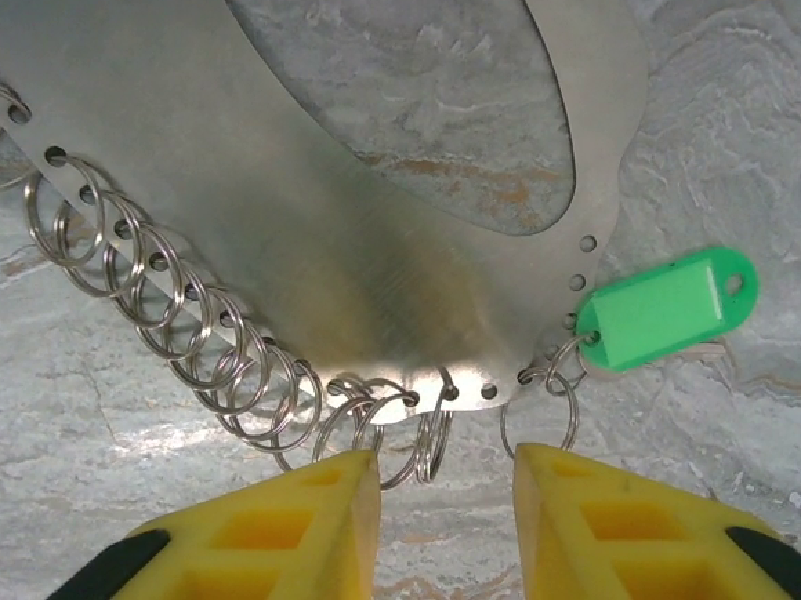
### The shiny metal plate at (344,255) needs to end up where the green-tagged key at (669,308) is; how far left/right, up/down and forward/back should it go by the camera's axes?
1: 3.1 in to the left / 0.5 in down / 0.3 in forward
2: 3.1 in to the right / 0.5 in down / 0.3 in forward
2

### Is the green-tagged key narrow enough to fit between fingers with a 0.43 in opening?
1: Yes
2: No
2

